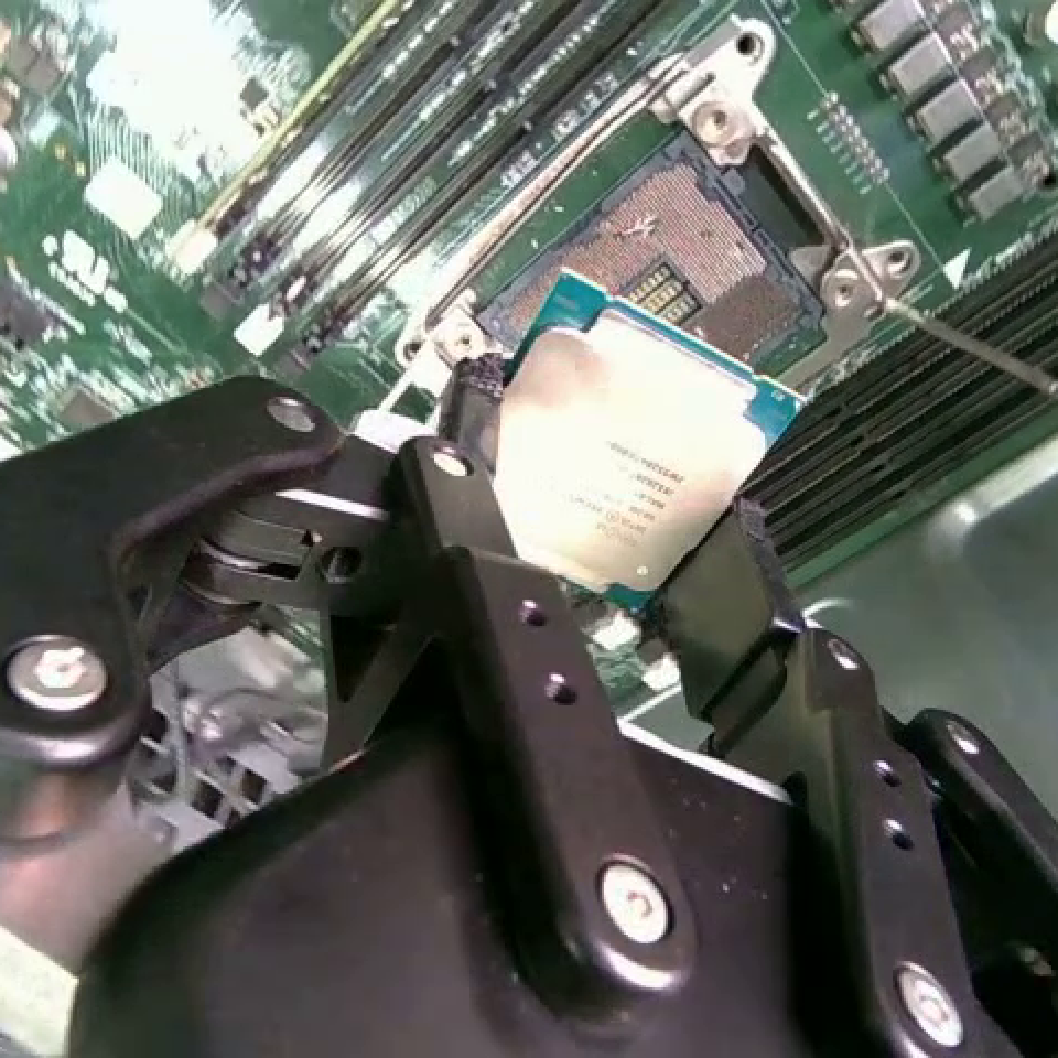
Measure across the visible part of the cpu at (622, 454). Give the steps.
Real span ≈ 4.4 cm
Endpoints: (503, 389), (723, 509)
Span in pixels = √((723 - 503)² + (509 - 389)²) = 251 px
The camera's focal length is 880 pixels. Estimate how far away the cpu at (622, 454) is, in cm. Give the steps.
Depth = focal length × real span / span in pixels = 880 × 4.4 / 251 = 15.4 cm
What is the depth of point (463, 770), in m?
0.07
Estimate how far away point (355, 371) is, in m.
0.21
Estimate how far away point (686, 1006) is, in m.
0.06
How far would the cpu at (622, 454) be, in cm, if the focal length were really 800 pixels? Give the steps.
Depth = focal length × real span / span in pixels = 800 × 4.4 / 251 = 14.0 cm
